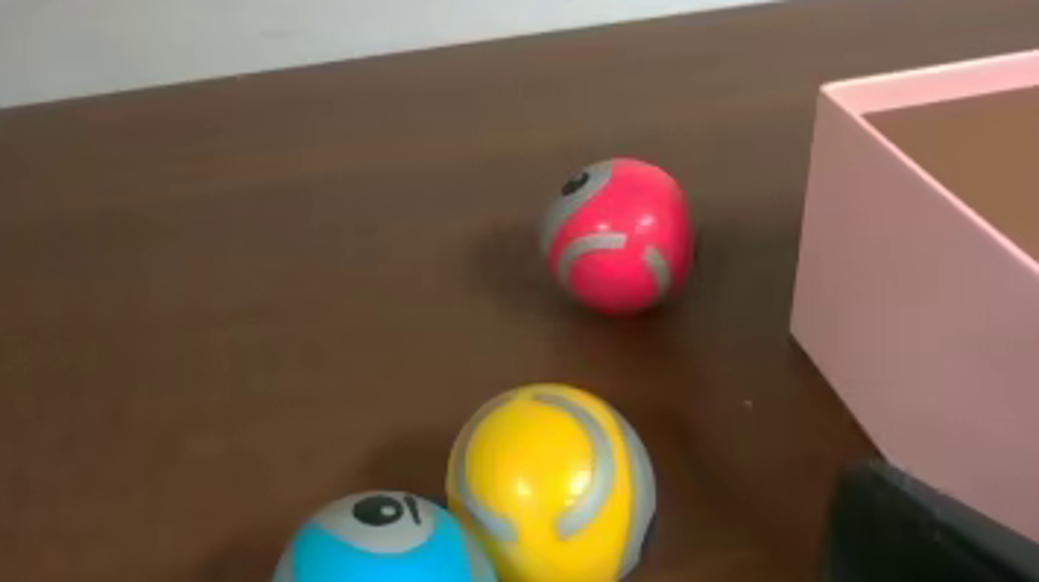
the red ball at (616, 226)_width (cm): 5.5
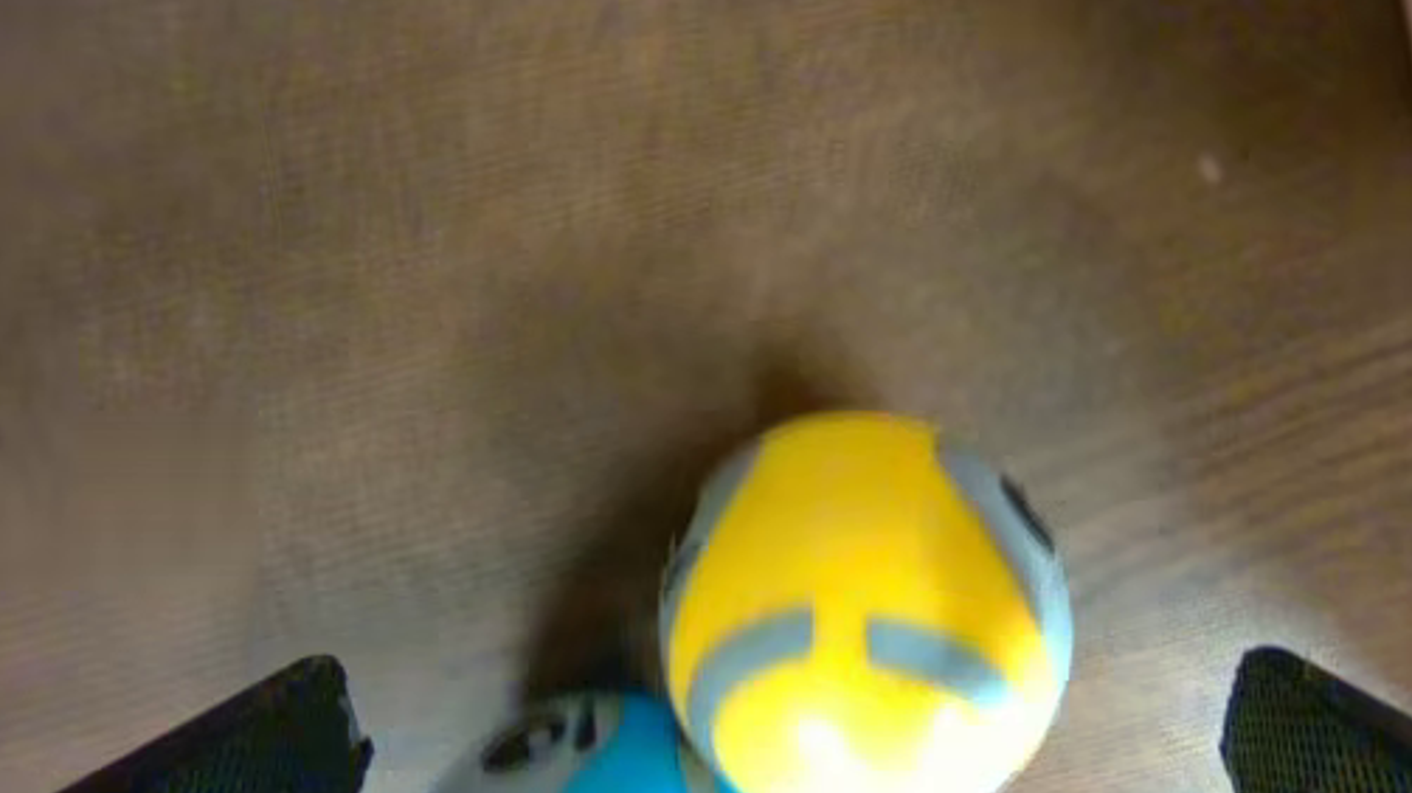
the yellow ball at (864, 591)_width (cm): 5.5
